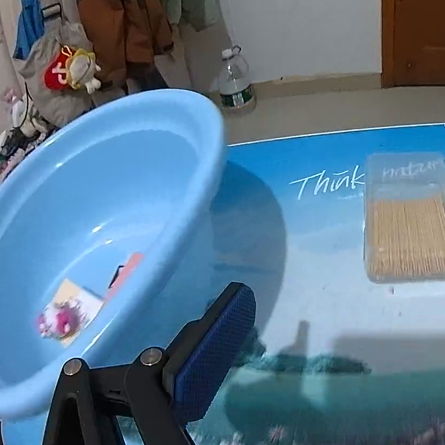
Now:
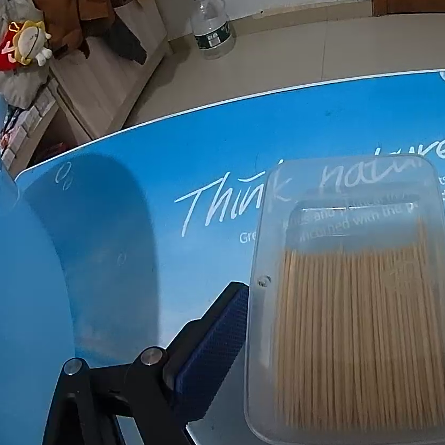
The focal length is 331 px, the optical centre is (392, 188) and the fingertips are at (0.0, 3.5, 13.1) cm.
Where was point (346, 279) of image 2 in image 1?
[402, 210]
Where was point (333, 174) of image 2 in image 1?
[388, 171]
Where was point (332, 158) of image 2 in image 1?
[386, 165]
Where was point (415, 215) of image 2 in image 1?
[434, 188]
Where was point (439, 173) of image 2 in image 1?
out of view
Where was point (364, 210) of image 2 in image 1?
[407, 186]
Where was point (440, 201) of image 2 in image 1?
out of view
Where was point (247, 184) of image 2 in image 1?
[338, 175]
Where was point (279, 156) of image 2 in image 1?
[354, 163]
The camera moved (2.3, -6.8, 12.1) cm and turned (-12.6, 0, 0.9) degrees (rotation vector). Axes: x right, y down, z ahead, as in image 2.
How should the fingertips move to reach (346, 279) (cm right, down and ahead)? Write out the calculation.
Match in image 1: (402, 210)
Lens distortion: small
Corrected for the turn = (402, 210) rotated by (12.6, 0, -0.9) degrees = (402, 137)
Shift in y = 137 - 279 = -142 px
Pixels from centre = 137 - 188 = -51 px
Depth = (focal length * move down - pixels from centre * move ahead) / shift = (331 * (-6.8) - (-51) * 12.1) / (-142) = (-2250.8 - (-617.1)) / (-142) = -1633.7 / (-142) = 11.5 cm
Right of the camera = (x - centre x) * depth / focal length = (346 - 392) * 11.5 / 331 = -1.6 cm
Down from the camera = (y - centre y) * depth / focal length = (279 - 188) * 11.5 / 331 = 3.2 cm
Offset = (right, down, depth) - fingertips = (-1.6, 3.2, 11.5) - (0.0, 3.5, 13.1) = (-1.6, -0.3, -1.6) cm
Would closing now pinch that exact spot? yes
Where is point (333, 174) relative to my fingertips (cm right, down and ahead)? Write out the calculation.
Match in image 1: (388, 171)
Lens distortion: small
Corrected for the turn = (388, 171) rotated by (12.6, 0, -0.9) degrees = (387, 96)
Shift in y = 96 - 174 = -78 px
Pixels from centre = 96 - 188 = -92 px
Depth = (focal length * move down - pixels from centre * move ahead) / shift = (331 * (-6.8) - (-92) * 12.1) / (-78) = (-2250.8 - (-1113.2)) / (-78) = -1137.6 / (-78) = 14.6 cm
Right of the camera = (x - centre x) * depth / focal length = (333 - 392) * 14.6 / 331 = -2.6 cm
Down from the camera = (y - centre y) * depth / focal length = (174 - 188) * 14.6 / 331 = -0.6 cm
Offset = (right, down, depth) - fingertips = (-2.6, -0.6, 14.6) - (0.0, 3.5, 13.1) = (-2.6, -4.1, 1.5) cm
Would closing now pinch that exact spot? no
